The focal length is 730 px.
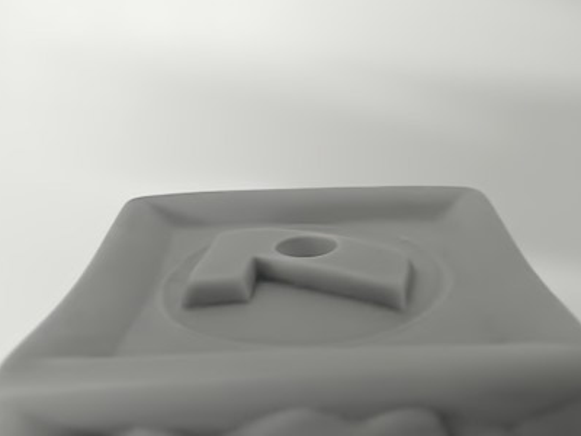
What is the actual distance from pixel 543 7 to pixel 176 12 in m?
0.114

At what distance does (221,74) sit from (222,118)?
0.014 metres

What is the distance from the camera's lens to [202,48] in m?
0.232

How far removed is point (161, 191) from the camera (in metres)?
0.249

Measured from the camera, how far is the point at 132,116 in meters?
0.241

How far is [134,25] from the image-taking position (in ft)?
0.759

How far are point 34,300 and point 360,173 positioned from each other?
0.402 feet

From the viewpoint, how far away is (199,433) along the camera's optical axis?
0.070 meters

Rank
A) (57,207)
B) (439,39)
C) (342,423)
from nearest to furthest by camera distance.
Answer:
(342,423) → (439,39) → (57,207)

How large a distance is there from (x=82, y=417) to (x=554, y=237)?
206 mm

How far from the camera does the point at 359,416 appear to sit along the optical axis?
0.230 ft

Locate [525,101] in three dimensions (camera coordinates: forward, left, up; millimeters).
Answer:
(231, -75, 37)

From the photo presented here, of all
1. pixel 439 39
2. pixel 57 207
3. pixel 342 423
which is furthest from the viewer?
pixel 57 207

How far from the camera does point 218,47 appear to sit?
23.2 centimetres

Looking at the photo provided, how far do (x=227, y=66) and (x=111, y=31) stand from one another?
0.037 metres

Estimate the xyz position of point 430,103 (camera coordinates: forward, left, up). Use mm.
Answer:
(234, -45, 37)

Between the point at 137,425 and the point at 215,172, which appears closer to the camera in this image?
the point at 137,425

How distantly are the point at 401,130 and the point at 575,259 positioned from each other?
0.075 metres

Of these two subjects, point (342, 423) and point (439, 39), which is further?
point (439, 39)

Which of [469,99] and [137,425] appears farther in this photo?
[469,99]

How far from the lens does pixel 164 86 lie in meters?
0.237

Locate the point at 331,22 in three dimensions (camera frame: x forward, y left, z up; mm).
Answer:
(227, -13, 61)

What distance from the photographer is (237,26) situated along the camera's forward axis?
0.753 feet
